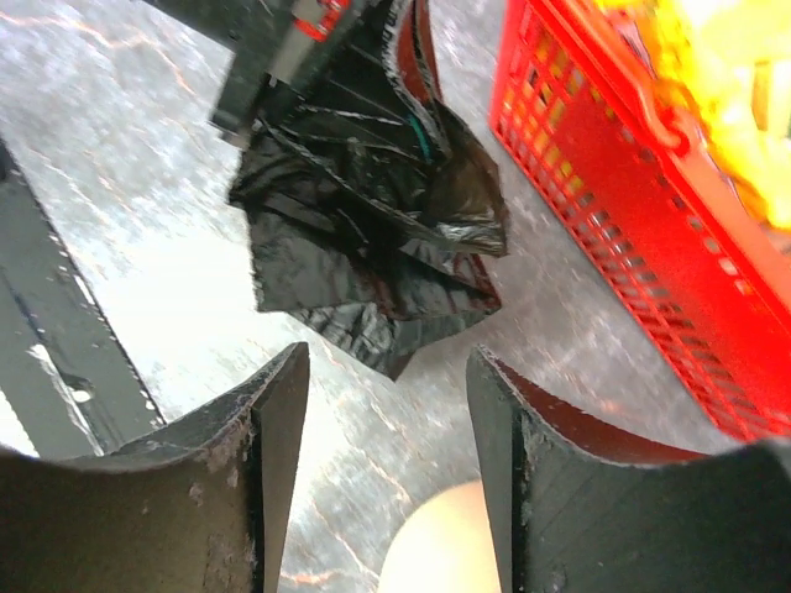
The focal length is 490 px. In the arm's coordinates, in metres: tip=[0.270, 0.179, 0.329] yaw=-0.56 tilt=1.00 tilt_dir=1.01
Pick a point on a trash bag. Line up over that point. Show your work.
Trash bag: at (366, 190)
Spot straight below the gripper: (388, 354)
Gap right in the picture ≈ -0.008 m
Gap up in the picture ≈ 0.072 m
Picture right, in the arm's axes = (cos(yaw), sin(yaw)) = (cos(-0.56), sin(-0.56)) = (0.847, -0.531)
Picture up, in the arm's axes = (-sin(yaw), cos(yaw)) = (0.531, 0.847)
Move = gap right · picture right + gap up · picture up = -0.008 · (0.847, -0.531) + 0.072 · (0.531, 0.847) = (0.031, 0.065) m
Goal = tip + move = (0.270, 0.179) + (0.031, 0.065) = (0.301, 0.244) m
Length of the move = √(0.031² + 0.065²) = 0.072 m
Lined up already (within 0.02 m)? 0.072 ≥ 0.02, so no
